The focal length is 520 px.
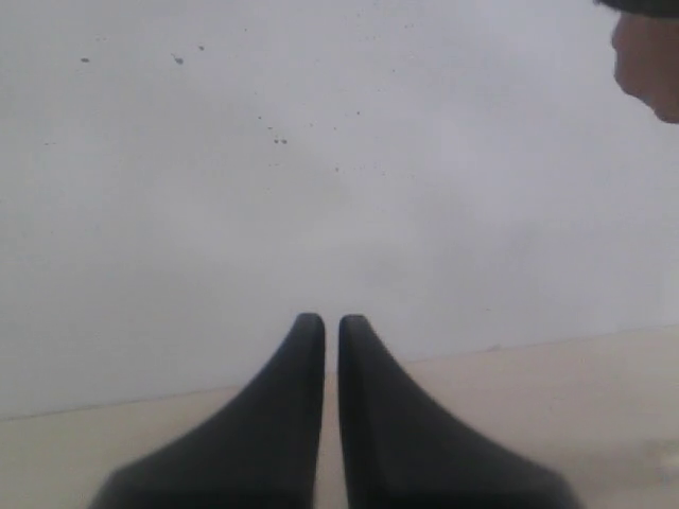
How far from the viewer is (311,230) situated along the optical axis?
63.4 cm

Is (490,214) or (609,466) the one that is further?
(490,214)

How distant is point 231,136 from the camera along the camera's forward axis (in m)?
0.579

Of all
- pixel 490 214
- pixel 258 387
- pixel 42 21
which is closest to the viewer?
pixel 258 387

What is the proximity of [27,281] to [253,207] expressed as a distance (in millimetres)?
262

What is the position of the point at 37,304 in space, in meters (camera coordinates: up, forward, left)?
(-0.084, 0.599, 0.341)

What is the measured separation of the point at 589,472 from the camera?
52.9 cm

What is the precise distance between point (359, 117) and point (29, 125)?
0.345 m

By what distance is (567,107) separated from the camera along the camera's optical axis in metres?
0.637

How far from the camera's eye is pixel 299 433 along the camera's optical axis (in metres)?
0.067

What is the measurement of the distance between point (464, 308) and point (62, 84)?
0.548 m

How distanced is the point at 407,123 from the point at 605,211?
0.997 feet

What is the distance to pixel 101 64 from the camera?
53.1 centimetres

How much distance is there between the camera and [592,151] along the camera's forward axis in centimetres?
66.4

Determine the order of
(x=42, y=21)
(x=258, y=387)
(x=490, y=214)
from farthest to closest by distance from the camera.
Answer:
(x=490, y=214) → (x=42, y=21) → (x=258, y=387)

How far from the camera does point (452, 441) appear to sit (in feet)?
0.216

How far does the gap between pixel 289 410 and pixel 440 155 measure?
0.584m

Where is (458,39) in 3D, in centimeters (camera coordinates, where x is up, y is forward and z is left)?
(21.4, 58.7, -13.6)

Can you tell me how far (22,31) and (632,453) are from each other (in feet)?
2.456

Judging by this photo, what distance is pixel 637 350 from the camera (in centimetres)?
74.8

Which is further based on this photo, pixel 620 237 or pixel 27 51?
pixel 620 237

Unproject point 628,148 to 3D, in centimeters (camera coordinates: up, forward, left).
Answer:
(10.4, 67.1, -37.0)

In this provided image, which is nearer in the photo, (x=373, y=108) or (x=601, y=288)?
(x=373, y=108)
